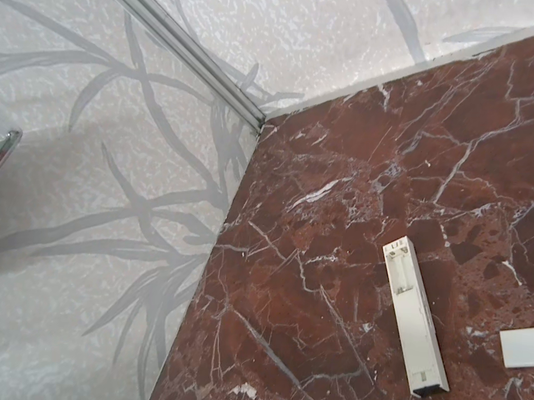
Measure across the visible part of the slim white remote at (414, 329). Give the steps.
Real span ≈ 15.0 cm
Edge pixels: (393, 241), (430, 392)
Apparent span = √((430 − 393)² + (392 − 241)²) = 155 px
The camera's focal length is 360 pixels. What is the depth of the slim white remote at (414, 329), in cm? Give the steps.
Depth = focal length × real span / apparent span = 360 × 15.0 / 155 = 34.8 cm
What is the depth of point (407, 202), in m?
0.44
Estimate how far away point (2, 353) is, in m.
0.53
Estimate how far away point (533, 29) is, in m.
0.44
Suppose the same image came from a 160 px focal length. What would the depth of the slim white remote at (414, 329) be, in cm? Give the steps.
Depth = focal length × real span / apparent span = 160 × 15.0 / 155 = 15.5 cm
